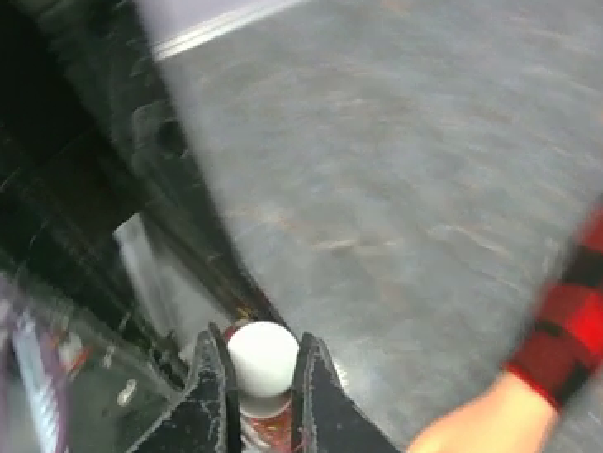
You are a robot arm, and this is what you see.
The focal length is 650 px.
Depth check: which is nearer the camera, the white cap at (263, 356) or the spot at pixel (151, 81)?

the white cap at (263, 356)

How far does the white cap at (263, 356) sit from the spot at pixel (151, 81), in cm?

Estimated: 7.5 cm.

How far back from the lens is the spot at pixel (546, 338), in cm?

It's 48.9 cm away.

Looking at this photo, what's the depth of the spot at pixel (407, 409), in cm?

Looks like 51.4 cm.

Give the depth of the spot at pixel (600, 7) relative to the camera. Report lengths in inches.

Depth: 26.3 in.

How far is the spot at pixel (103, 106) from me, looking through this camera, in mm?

152 mm or so.

